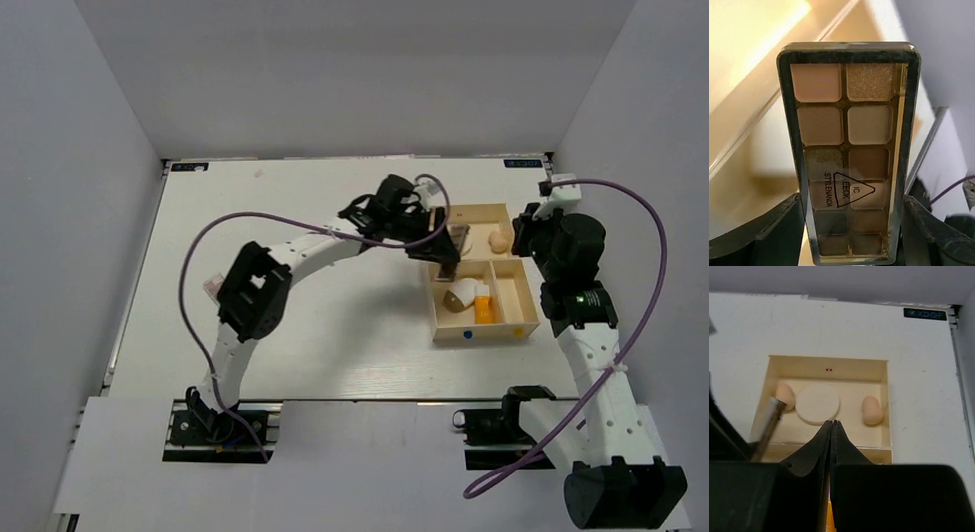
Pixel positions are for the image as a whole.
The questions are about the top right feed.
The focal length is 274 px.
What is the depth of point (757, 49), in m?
0.244
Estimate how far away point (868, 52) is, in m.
0.096
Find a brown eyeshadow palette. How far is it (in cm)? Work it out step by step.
Pixel: (850, 125)
Edges: (794, 154), (908, 154)
Span in the image = 908 - 794 = 114 px
Real span ≈ 5.1 cm
Distance = focal length × real span / span in the image = 274 × 5.1 / 114 = 12.3 cm
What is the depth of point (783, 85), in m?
0.102
